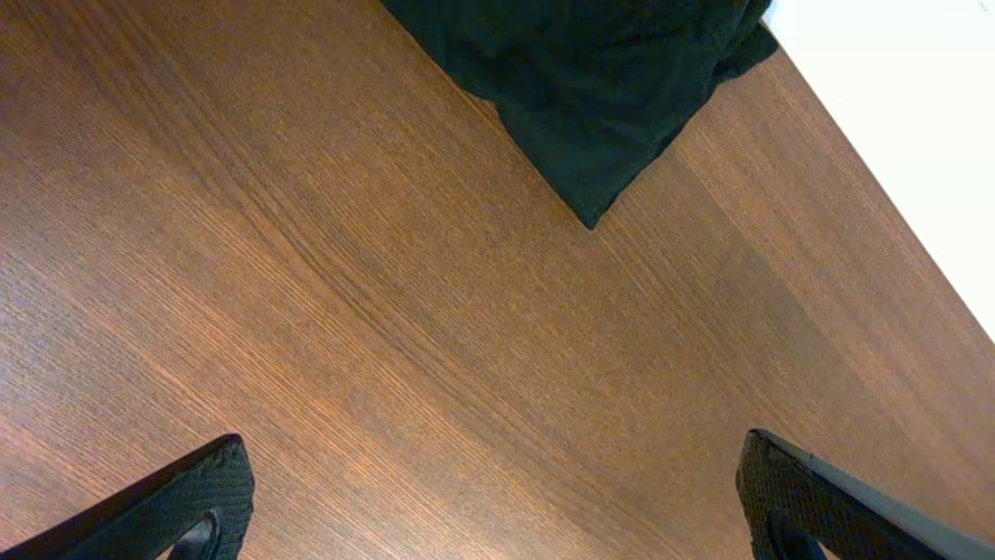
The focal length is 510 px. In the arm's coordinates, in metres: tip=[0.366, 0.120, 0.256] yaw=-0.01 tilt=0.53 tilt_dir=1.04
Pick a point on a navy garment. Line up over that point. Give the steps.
Navy garment: pixel (599, 70)
Where the gripper would land: (389, 328)
Error right in the picture ≈ 0.137 m
Error up in the picture ≈ 0.180 m
Picture right, in the arm's axes = (cos(yaw), sin(yaw)) = (cos(-0.01), sin(-0.01)) = (1.000, -0.010)
Picture up, in the arm's axes = (-sin(yaw), cos(yaw)) = (0.010, 1.000)
Move = error right × picture right + error up × picture up = 0.137 × (1.000, -0.010) + 0.180 × (0.010, 1.000) = (0.139, 0.179) m
Target = tip + move = (0.366, 0.120) + (0.139, 0.179) = (0.505, 0.299) m
Length of the move = √(0.139² + 0.179²) = 0.227 m
Lined up before moving (within 0.02 m)? 0.227 ≥ 0.02, so no
